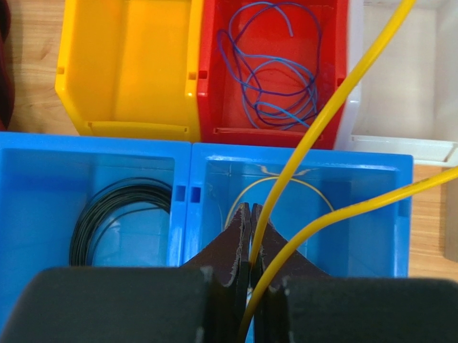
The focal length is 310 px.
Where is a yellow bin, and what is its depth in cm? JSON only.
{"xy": [126, 81], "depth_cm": 33.5}
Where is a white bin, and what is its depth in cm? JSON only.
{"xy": [430, 107], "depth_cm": 31.6}
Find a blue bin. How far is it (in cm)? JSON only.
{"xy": [48, 170], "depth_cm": 26.7}
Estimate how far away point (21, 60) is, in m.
0.35
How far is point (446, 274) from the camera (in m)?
0.31
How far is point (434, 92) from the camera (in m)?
0.32
